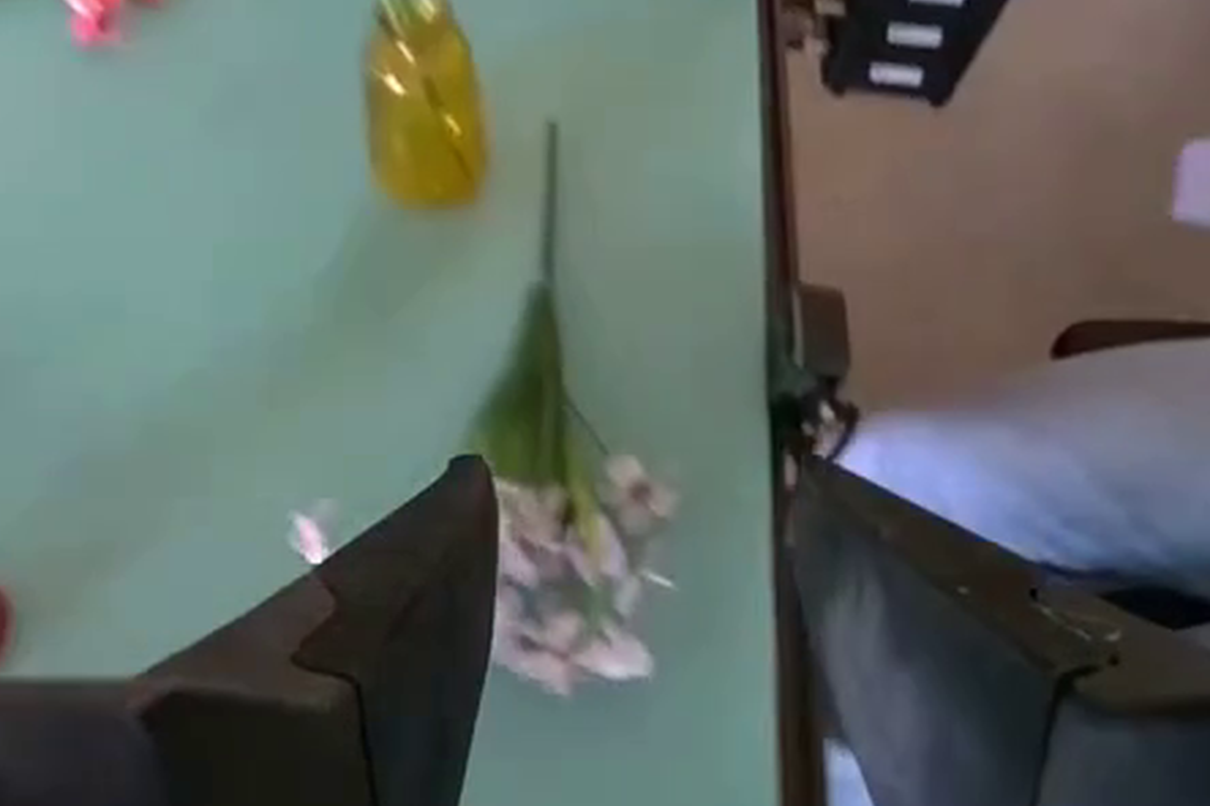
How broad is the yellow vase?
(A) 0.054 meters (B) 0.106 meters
(A) 0.054 meters
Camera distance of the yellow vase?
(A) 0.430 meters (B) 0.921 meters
(A) 0.430 meters
